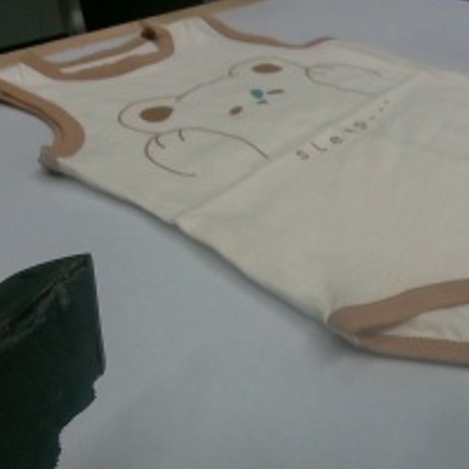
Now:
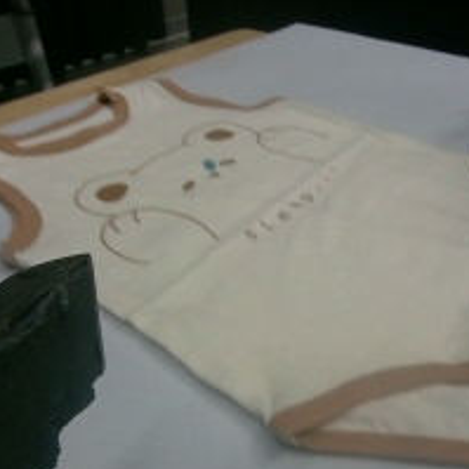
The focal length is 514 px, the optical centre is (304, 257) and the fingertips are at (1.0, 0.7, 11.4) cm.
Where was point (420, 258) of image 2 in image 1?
out of view
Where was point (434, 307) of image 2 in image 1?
out of view
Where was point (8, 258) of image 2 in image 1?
[51, 163]
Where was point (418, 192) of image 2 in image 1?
out of view
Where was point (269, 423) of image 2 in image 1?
[328, 321]
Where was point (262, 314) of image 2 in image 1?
[316, 225]
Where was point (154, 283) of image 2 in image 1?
[200, 192]
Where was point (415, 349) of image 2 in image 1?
out of view
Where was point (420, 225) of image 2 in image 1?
out of view
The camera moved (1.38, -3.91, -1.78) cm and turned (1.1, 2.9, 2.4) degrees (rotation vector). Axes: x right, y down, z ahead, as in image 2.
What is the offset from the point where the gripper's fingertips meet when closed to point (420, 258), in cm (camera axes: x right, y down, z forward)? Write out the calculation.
Same point in image 1: out of view, so can't triangulate
Estimated depth ~ 29.5 cm
Right of the camera = (x - centre x) * depth / focal length = (420 - 304) * 29.5 / 514 = 6.7 cm
Down from the camera = (y - centre y) * depth / focal length = (258 - 257) * 29.5 / 514 = 0.1 cm
From the fingertips = (right, down, depth) - fingertips = (6.7, 0.1, 29.5) - (1.0, 0.7, 11.4) = (5.7, -0.6, 18.1) cm
If I closed now, would that point be between the fingertips? no
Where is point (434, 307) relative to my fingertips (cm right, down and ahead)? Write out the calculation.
Same point in image 1: out of view, so can't triangulate
Estimated depth ~ 26.3 cm
Right of the camera = (x - centre x) * depth / focal length = (434 - 304) * 26.3 / 514 = 6.7 cm
Down from the camera = (y - centre y) * depth / focal length = (307 - 257) * 26.3 / 514 = 2.6 cm
From the fingertips = (right, down, depth) - fingertips = (6.7, 2.6, 26.3) - (1.0, 0.7, 11.4) = (5.7, 1.9, 14.9) cm
If I closed now, would that point be between the fingertips? no
